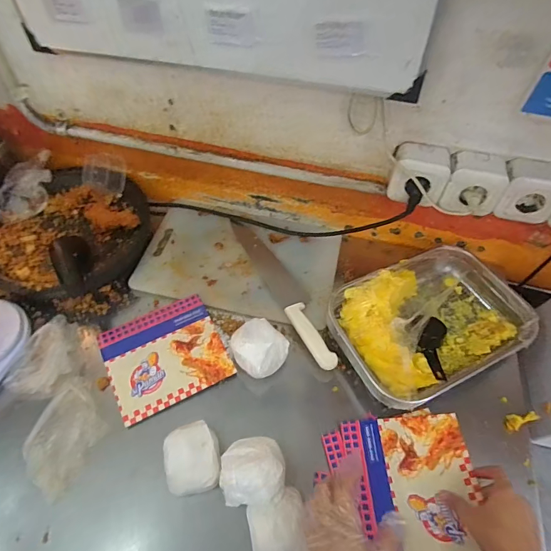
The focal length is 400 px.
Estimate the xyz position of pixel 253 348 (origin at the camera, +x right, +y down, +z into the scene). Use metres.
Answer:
(-0.033, 0.107, 0.584)

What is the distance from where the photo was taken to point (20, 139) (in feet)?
2.670

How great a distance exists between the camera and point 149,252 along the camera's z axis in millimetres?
749

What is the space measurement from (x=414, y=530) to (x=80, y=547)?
40.6cm

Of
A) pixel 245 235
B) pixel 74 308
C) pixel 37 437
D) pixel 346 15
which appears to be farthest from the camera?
pixel 245 235

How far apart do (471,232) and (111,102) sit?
2.248 feet

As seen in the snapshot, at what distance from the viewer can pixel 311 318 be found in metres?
0.668

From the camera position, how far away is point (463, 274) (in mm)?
712

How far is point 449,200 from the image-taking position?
626 millimetres

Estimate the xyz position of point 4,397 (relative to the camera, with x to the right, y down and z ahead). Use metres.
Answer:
(-0.393, 0.177, 0.576)

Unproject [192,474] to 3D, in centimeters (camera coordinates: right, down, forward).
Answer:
(-10.4, 25.0, 50.1)

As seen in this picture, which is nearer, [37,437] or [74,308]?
[37,437]

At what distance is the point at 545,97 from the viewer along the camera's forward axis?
0.534 meters

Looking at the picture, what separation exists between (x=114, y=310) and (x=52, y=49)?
0.429 meters

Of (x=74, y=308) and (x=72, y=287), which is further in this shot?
(x=74, y=308)

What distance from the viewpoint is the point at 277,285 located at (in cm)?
71.4

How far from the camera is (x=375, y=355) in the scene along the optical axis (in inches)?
23.45

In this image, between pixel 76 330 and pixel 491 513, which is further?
pixel 76 330

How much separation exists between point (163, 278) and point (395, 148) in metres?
0.450

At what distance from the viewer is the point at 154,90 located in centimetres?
64.9

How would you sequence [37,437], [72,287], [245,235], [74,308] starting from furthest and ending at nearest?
[245,235]
[74,308]
[72,287]
[37,437]

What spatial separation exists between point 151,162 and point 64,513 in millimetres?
595

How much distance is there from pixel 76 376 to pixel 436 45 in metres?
0.693
